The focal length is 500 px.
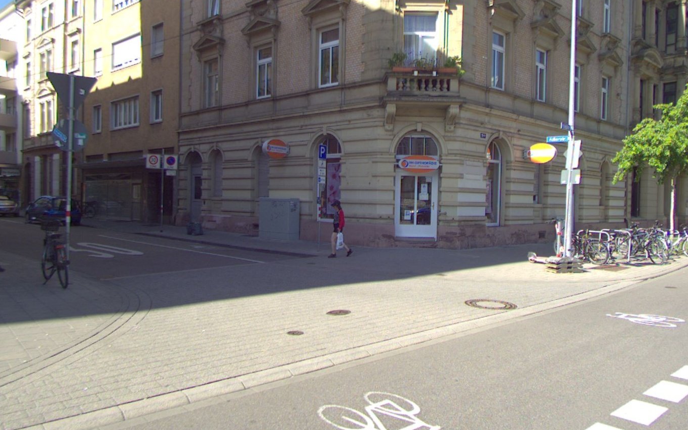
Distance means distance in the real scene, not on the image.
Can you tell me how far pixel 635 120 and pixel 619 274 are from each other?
17015mm

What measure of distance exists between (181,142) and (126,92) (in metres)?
6.27

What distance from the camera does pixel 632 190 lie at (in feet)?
82.4

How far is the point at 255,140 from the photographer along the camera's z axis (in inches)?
792

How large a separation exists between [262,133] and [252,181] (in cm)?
194

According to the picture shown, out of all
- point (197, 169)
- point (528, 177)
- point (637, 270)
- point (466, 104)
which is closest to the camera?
point (637, 270)

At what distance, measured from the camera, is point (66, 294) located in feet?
26.0

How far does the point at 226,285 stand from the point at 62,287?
9.00 ft

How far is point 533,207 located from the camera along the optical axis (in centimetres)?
1924

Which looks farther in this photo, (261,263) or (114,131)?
(114,131)

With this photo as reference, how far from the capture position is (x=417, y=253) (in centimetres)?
1431

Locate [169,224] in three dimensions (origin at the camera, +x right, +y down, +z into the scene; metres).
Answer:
(-8.51, 0.42, 24.32)

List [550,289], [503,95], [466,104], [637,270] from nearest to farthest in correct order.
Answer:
[550,289] < [637,270] < [466,104] < [503,95]

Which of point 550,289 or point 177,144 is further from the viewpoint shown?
point 177,144

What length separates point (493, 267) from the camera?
12.1m

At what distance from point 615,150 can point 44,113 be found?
35360 millimetres

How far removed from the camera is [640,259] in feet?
48.7

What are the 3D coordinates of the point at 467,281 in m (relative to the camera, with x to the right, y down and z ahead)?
(2.46, 1.28, 10.12)

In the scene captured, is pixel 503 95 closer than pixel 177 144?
Yes

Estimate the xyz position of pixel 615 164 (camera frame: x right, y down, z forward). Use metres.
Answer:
(12.76, -2.30, 23.88)

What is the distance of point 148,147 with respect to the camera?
1007 inches

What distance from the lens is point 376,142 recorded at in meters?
16.3

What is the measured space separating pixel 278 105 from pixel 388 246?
7194 mm
